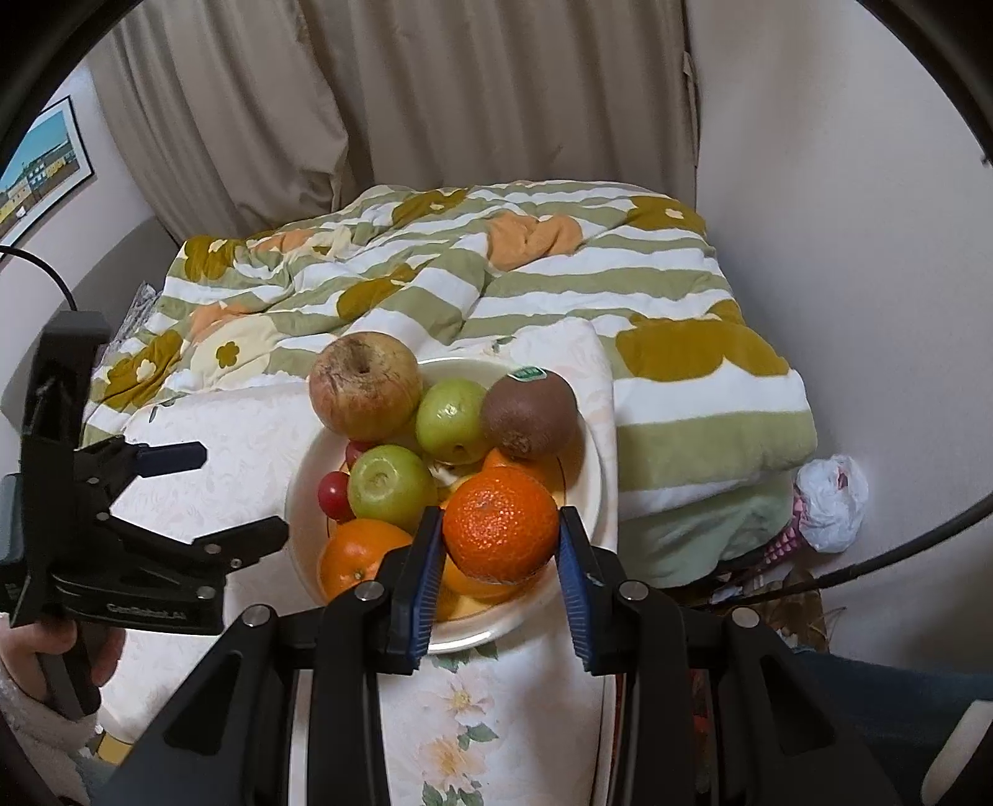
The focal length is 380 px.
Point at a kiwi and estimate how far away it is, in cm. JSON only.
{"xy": [529, 412], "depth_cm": 18.9}
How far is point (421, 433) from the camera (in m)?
0.228
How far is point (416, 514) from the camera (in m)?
0.202
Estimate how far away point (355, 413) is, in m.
0.206
